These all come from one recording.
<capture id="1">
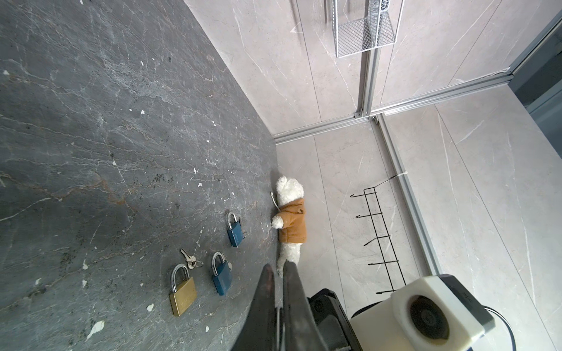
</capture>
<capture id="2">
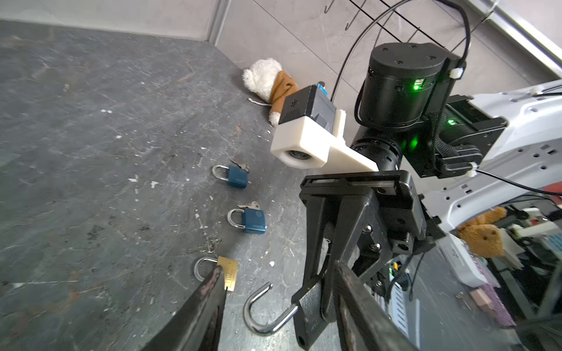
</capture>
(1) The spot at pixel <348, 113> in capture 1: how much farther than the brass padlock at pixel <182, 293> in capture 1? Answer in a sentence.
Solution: The front-to-back separation from the brass padlock at pixel <182, 293> in capture 1 back to the spot at pixel <348, 113> in capture 1 is 62.1 centimeters.
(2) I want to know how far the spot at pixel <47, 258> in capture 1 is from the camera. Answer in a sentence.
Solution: The distance between the camera and the spot at pixel <47, 258> in capture 1 comes out to 15.0 centimeters.
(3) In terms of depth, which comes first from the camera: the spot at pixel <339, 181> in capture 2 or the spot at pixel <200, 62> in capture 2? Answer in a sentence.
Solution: Of the spot at pixel <339, 181> in capture 2 and the spot at pixel <200, 62> in capture 2, the camera is closer to the spot at pixel <339, 181> in capture 2.
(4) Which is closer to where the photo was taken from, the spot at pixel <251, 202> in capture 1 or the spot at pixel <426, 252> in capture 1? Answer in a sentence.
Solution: Comparing the spot at pixel <251, 202> in capture 1 with the spot at pixel <426, 252> in capture 1, the nearer to the camera is the spot at pixel <251, 202> in capture 1.
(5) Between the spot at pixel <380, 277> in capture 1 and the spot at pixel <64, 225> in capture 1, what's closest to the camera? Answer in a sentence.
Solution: Comparing the spot at pixel <380, 277> in capture 1 with the spot at pixel <64, 225> in capture 1, the nearer to the camera is the spot at pixel <64, 225> in capture 1.
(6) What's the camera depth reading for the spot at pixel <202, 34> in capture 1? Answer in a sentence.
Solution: Looking through the camera, the spot at pixel <202, 34> in capture 1 is about 44.7 centimeters away.
